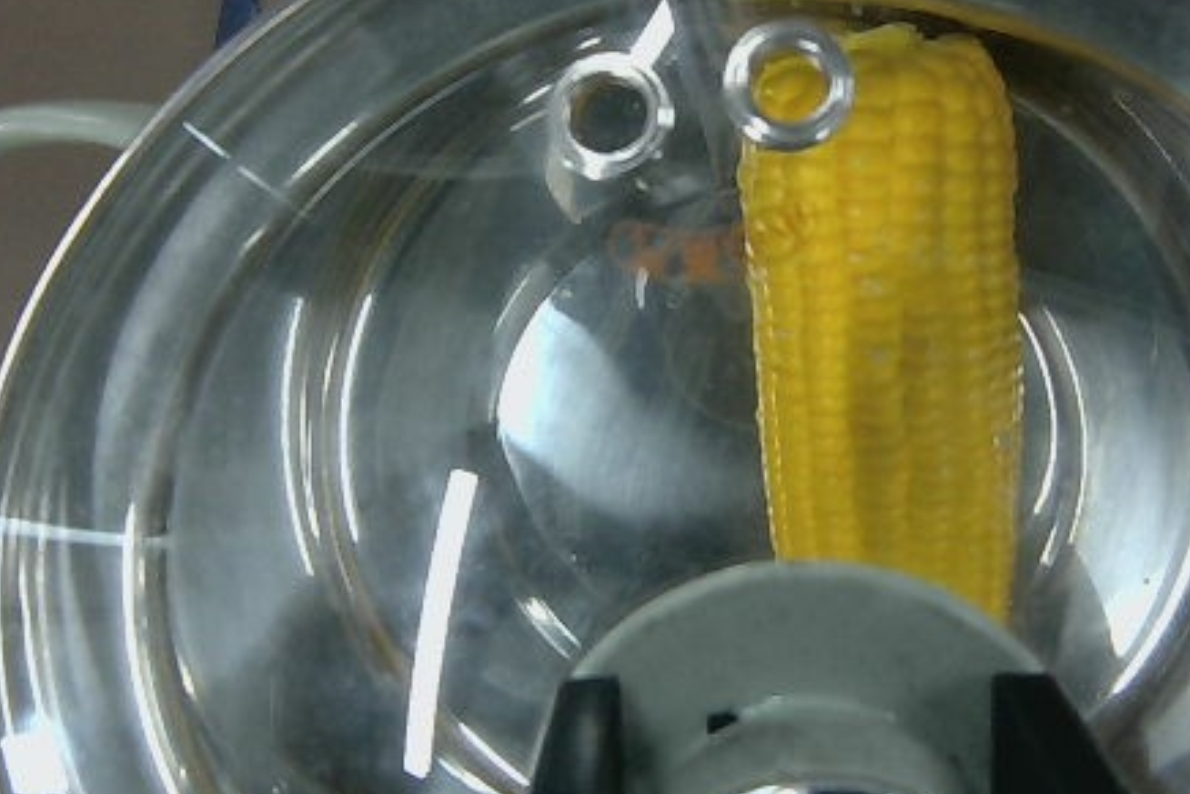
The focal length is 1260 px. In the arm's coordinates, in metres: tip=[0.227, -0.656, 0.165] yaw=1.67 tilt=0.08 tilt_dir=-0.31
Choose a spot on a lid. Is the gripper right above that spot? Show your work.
Lid: pixel (383, 383)
Where the gripper would land: (808, 754)
Error right in the picture ≈ -0.077 m
Error up in the picture ≈ 0.029 m
Picture right, in the arm's axes = (cos(yaw), sin(yaw)) = (cos(1.67), sin(1.67)) = (-0.099, 0.995)
Picture up, in the arm's axes = (-sin(yaw), cos(yaw)) = (-0.995, -0.099)
Move = error right × picture right + error up × picture up = -0.077 × (-0.099, 0.995) + 0.029 × (-0.995, -0.099) = (-0.021, -0.079) m
Target = tip + move = (0.227, -0.656) + (-0.021, -0.079) = (0.206, -0.735) m
Length of the move = √((-0.021)² + (-0.079)²) = 0.082 m
Lined up (within 0.02 m)? 0.082 ≥ 0.02, so no
